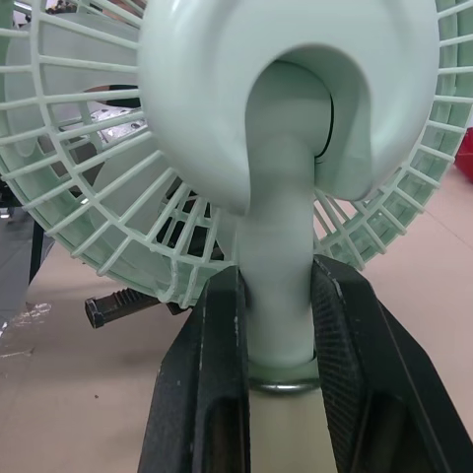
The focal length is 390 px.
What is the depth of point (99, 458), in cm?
18.1
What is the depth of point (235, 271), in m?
0.085
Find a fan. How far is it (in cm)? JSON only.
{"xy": [188, 140], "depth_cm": 6.0}
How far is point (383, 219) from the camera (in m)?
0.124
